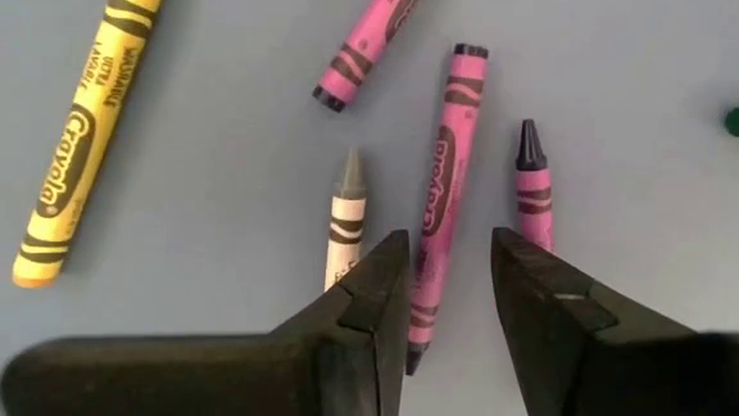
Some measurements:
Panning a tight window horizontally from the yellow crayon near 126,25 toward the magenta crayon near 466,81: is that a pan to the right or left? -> right
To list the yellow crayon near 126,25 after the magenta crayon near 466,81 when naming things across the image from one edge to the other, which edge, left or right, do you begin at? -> right
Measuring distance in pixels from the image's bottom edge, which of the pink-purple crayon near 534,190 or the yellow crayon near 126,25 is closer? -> the pink-purple crayon
